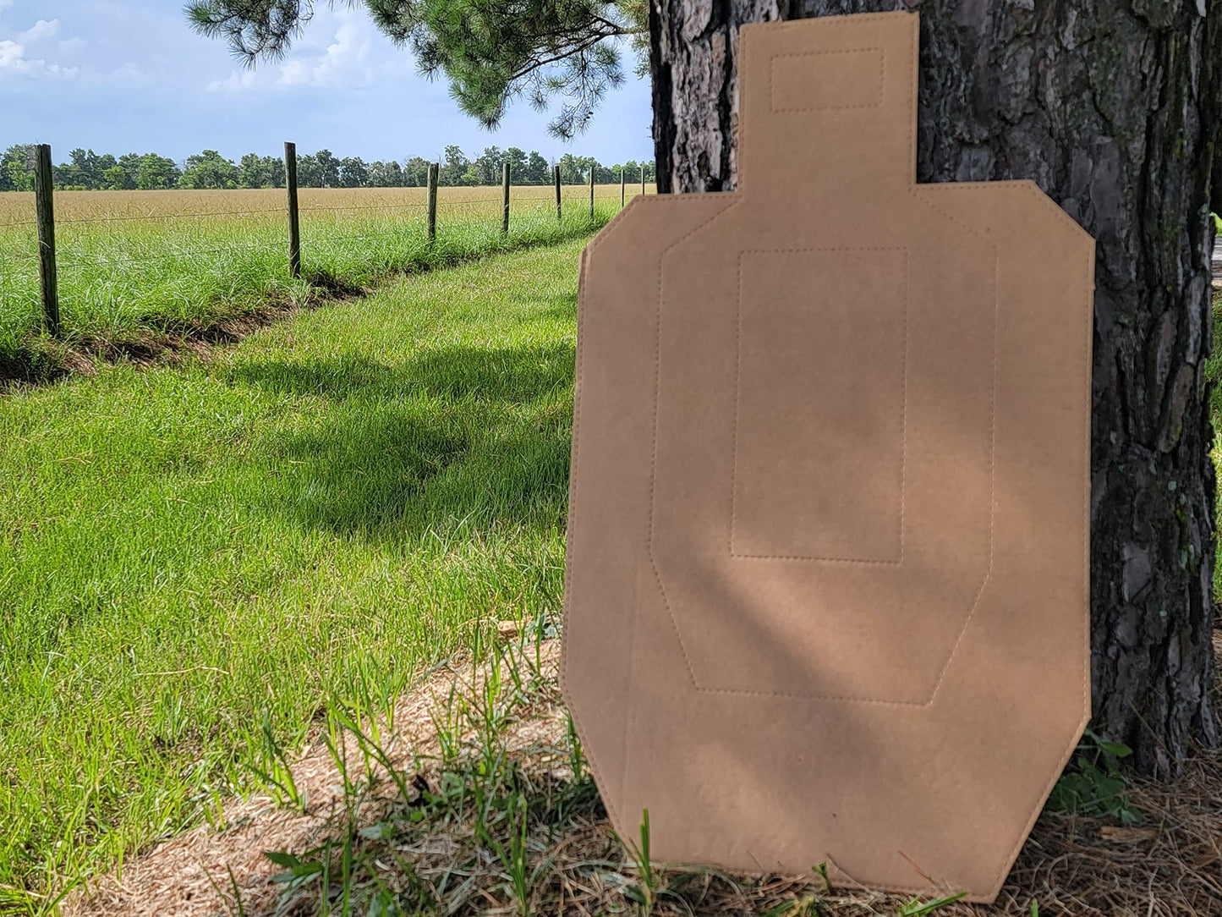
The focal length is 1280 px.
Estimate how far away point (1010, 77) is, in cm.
116.8
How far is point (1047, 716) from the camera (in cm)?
111.3
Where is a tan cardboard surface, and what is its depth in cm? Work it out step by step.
Position in the image: (831, 489)
Endpoints: (831, 868), (837, 19)
Size in pixels = sqrt((837 - 831)^2 + (868 - 19)^2) = 849 px
Real size: about 75.5 cm
Depth = focal length * real size / size in pixels = 1280 * 75.5 / 849 = 113.8 cm
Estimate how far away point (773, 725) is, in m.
1.129
